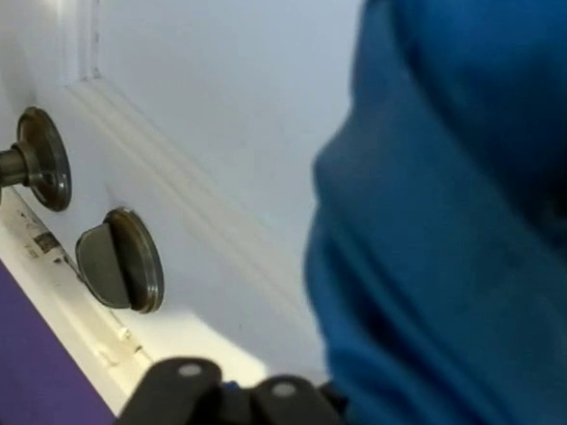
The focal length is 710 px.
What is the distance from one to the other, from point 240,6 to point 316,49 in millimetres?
51

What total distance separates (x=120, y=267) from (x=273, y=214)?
0.124 meters

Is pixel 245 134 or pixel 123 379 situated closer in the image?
pixel 245 134

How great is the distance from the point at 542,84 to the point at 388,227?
2.7 cm

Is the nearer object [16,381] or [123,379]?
[123,379]

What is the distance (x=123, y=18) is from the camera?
390 mm

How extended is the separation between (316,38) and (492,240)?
202 mm

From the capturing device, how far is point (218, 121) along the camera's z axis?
34.5cm

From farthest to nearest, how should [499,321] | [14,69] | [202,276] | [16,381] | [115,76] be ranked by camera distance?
[16,381]
[14,69]
[115,76]
[202,276]
[499,321]

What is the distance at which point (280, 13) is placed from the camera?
291 mm

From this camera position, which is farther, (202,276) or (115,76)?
(115,76)

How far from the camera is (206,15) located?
332 mm

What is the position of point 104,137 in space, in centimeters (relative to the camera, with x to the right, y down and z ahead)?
(-10.1, -4.2, 40.8)

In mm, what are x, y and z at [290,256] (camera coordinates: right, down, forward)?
(3, 20, 320)

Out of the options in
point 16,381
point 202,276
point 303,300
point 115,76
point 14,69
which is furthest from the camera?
point 16,381

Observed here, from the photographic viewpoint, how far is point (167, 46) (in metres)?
0.363

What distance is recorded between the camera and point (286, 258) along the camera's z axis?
321mm

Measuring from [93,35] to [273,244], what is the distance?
18.0 centimetres

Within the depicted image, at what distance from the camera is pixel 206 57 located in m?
0.340

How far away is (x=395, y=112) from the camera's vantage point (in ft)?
0.313

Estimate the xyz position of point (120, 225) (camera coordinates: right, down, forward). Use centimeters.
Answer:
(-9.2, 0.8, 40.2)

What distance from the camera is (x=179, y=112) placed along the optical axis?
0.370 m

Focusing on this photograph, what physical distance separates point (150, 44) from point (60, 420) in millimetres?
382
